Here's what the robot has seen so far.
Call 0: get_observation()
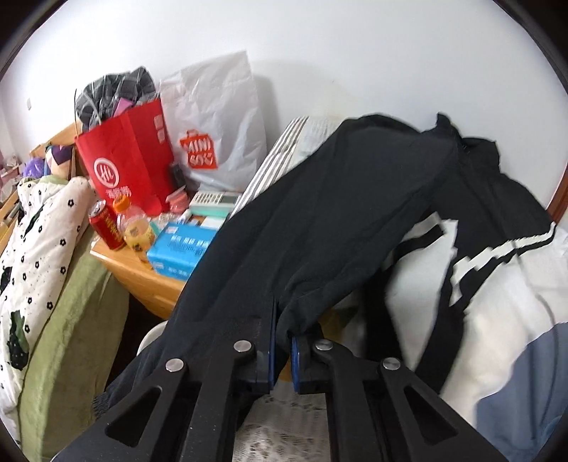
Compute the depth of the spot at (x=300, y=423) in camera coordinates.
Maybe 10 centimeters.

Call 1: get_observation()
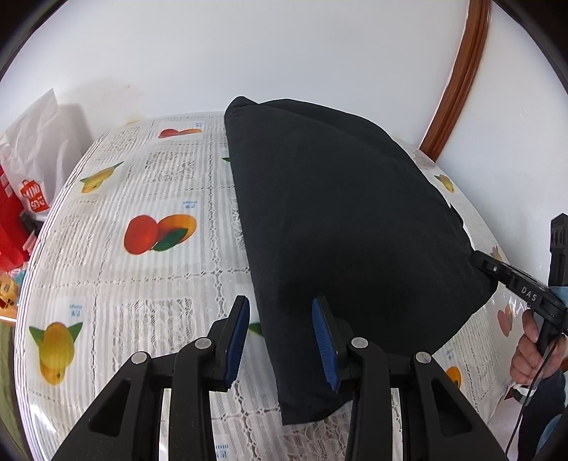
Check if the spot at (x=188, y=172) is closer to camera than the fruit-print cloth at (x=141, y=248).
No.

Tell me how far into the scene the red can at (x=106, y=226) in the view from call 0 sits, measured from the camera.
Maybe 35 centimeters.

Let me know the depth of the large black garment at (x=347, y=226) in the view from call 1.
17 centimeters.

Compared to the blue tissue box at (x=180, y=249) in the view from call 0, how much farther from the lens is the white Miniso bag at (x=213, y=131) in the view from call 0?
Close to 5 centimeters.

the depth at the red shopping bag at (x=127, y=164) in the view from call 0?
Maybe 35 centimeters.

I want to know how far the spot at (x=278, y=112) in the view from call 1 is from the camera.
Close to 27 centimeters.

